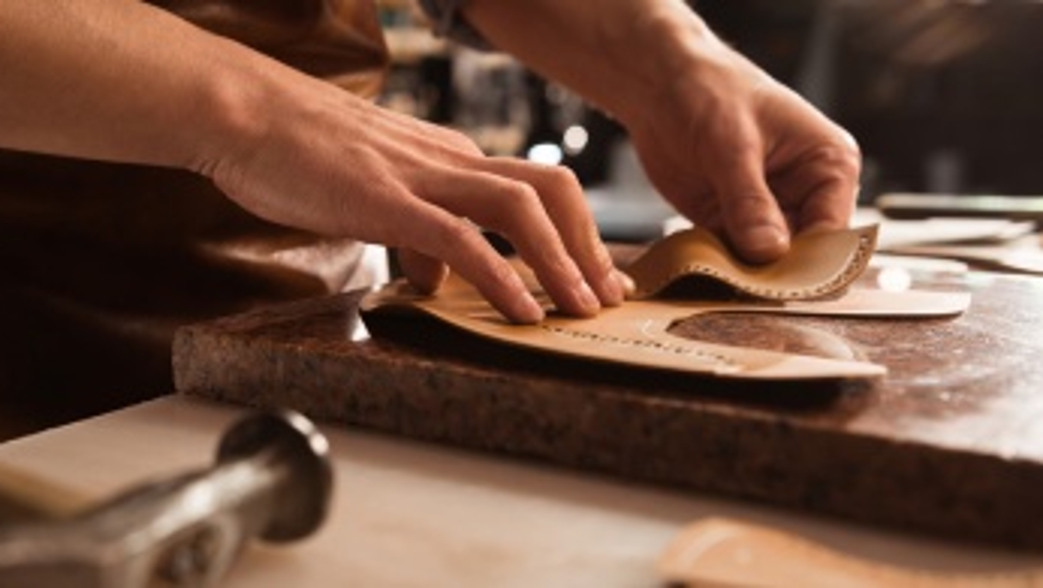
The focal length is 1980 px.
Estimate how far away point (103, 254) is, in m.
1.129
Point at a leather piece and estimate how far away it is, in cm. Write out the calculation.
Position in the image: (658, 315)
Edges: (363, 315), (966, 309)
Span in pixels = sqrt((966 - 363)**2 + (315 - 309)**2) = 603 px
True span ~ 27.1 cm
Distance = focal length * true span / span in pixels = 1980 * 27.1 / 603 = 89.0 cm
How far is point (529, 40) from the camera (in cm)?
140.5
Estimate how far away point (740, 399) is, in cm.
80.8
